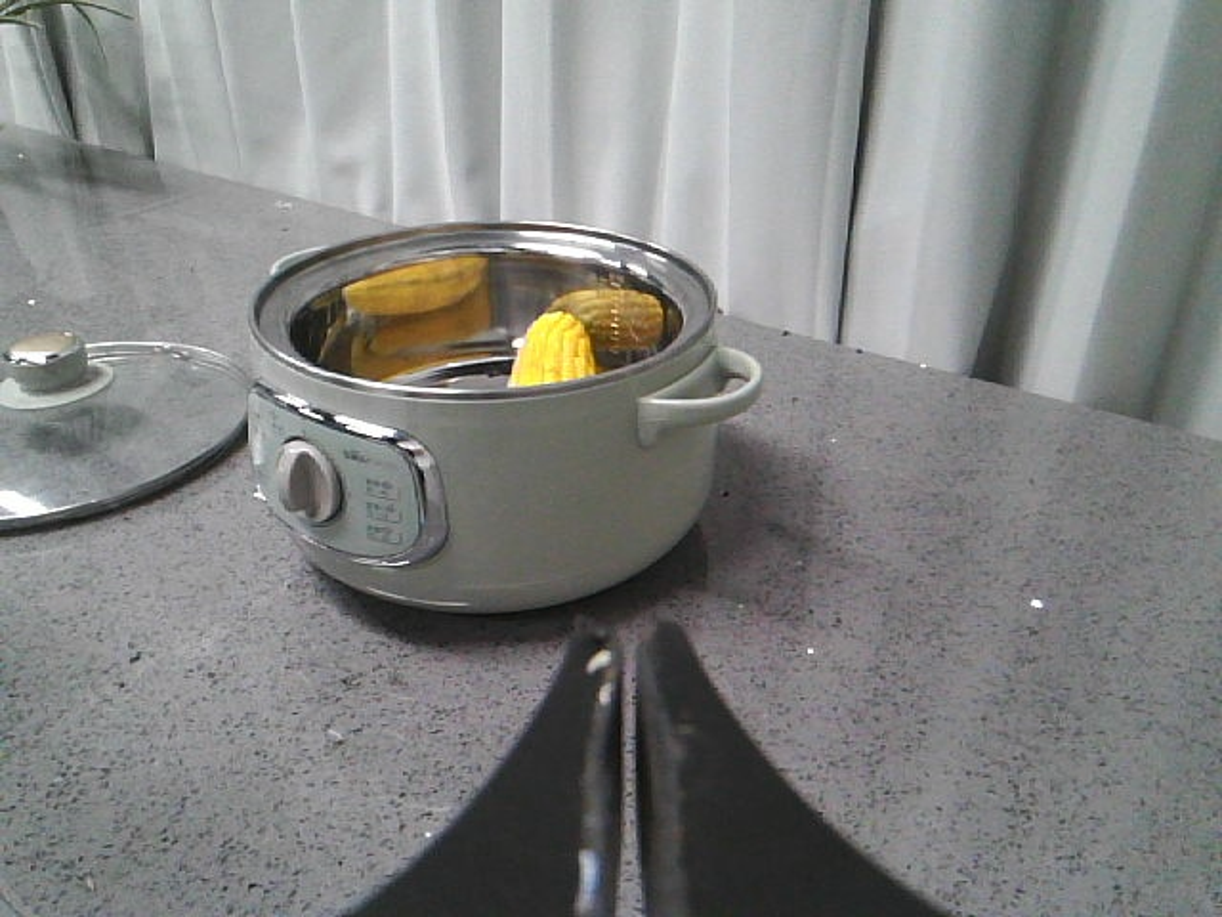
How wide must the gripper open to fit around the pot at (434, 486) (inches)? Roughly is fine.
9
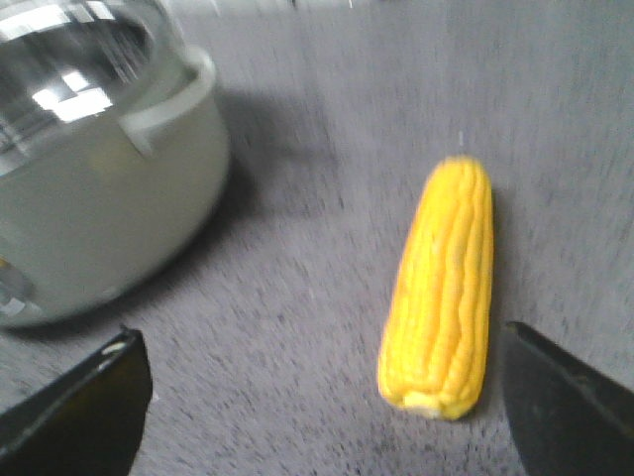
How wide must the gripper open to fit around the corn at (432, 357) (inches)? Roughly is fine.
2
